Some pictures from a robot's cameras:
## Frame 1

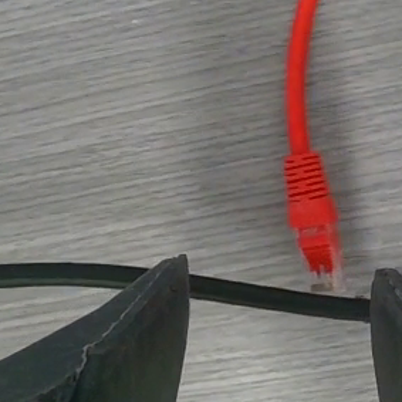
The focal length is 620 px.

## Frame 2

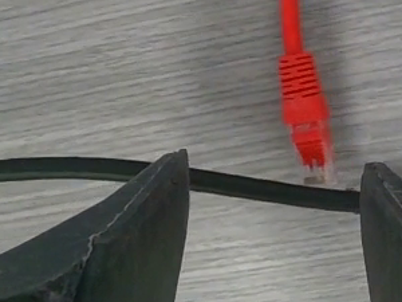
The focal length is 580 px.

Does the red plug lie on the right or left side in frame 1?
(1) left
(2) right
2
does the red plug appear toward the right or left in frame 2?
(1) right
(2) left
1
